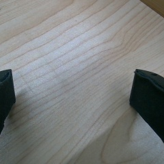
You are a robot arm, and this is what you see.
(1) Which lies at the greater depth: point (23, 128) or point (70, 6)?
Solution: point (70, 6)
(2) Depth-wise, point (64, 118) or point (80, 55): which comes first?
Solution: point (64, 118)
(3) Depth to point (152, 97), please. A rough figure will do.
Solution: 76mm
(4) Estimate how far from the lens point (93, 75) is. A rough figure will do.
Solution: 109mm
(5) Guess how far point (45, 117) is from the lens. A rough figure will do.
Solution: 92mm
